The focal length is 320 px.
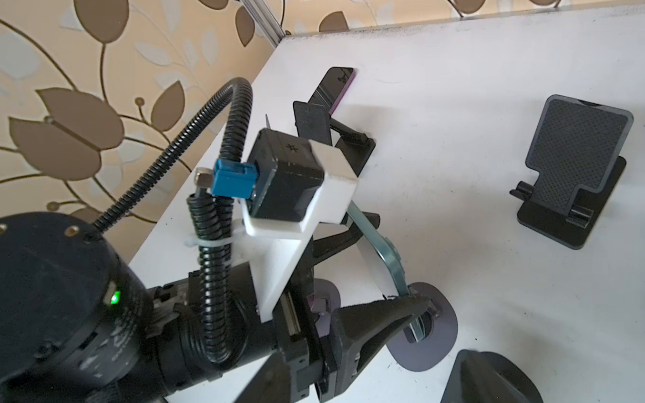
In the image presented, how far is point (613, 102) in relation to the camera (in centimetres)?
34.0

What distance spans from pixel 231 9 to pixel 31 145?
0.476 m

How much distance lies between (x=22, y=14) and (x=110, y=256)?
0.645 metres

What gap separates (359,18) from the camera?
690 mm

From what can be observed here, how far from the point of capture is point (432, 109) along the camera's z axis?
0.483 m

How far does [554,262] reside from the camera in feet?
0.998

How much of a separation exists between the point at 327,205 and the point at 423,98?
41.1 centimetres

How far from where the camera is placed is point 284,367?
0.096 meters

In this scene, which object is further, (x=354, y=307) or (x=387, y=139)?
(x=387, y=139)

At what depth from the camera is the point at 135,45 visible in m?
0.687

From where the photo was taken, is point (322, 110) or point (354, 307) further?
point (322, 110)

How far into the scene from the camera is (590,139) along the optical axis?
243 millimetres

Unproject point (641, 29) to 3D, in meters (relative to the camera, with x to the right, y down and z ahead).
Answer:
(0.426, -0.214, 0.360)

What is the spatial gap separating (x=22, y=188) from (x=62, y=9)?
0.290 meters

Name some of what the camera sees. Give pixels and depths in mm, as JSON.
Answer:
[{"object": "purple-grey round phone stand", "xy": [431, 333], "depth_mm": 338}]

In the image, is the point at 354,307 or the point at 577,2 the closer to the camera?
the point at 354,307

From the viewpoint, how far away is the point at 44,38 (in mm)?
599

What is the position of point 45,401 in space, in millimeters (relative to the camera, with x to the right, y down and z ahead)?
(-105, 72, 146)
